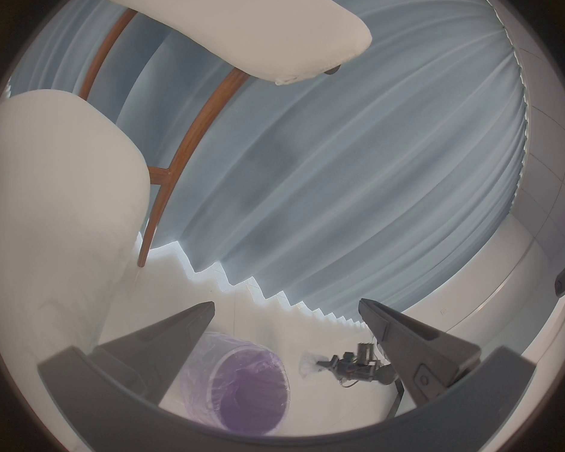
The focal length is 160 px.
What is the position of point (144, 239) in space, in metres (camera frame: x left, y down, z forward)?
(0.387, 0.037, 0.346)

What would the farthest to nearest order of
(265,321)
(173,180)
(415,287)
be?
(415,287) → (265,321) → (173,180)

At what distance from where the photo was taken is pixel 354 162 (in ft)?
1.371

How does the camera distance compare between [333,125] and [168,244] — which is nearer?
[333,125]

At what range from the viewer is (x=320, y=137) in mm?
322

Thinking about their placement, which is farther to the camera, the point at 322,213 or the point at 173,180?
the point at 322,213

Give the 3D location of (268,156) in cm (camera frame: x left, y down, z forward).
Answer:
(3.6, -18.1, 38.1)

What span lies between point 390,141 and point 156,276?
2.862 feet

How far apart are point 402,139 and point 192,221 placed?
0.731 m

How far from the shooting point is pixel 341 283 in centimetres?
85.3

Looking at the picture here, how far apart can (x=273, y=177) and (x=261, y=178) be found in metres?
0.034

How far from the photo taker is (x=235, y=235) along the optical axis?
0.476 metres

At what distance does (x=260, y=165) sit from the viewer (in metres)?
0.393

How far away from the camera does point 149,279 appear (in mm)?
416

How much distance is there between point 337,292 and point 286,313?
13.36 inches

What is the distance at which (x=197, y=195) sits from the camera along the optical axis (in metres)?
0.432

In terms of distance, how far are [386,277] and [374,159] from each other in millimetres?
821

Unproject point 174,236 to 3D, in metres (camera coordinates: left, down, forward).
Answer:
(0.411, 0.039, 0.520)

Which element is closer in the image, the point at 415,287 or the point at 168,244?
the point at 168,244

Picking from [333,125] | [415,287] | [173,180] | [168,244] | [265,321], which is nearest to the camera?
[173,180]

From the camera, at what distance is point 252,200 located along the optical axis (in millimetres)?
409

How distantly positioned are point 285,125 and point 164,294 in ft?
2.124

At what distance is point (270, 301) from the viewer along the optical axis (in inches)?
31.75
